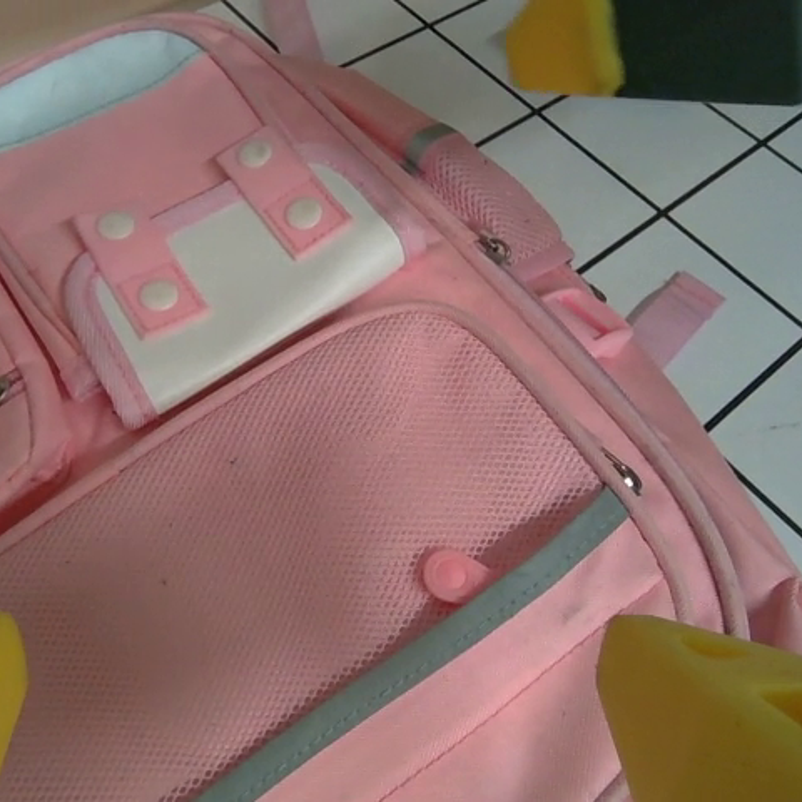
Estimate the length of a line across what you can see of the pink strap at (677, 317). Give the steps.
True size ≈ 2.9 cm
Opposite edges: (654, 294), (694, 334)
Size in the image = √((694 - 654)² + (334 - 294)²) = 57 px
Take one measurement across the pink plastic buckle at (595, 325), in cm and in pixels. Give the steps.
True size ≈ 3.3 cm
Opposite edges: (560, 289), (620, 350)
Size in the image = √((620 - 560)² + (350 - 289)²) = 86 px
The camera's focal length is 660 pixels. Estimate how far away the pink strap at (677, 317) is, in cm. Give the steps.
Depth = focal length · true size / size in the image = 660 · 2.9 / 57 = 33.6 cm
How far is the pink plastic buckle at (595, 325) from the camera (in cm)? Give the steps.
Depth = focal length · true size / size in the image = 660 · 3.3 / 86 = 25.3 cm
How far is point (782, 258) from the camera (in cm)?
36.5
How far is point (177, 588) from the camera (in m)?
0.180
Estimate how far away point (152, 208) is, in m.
0.234
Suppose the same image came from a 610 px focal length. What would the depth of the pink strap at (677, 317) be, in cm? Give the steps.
Depth = focal length · true size / size in the image = 610 · 2.9 / 57 = 31.0 cm
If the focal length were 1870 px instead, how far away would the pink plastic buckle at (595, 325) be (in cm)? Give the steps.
Depth = focal length · true size / size in the image = 1870 · 3.3 / 86 = 71.8 cm
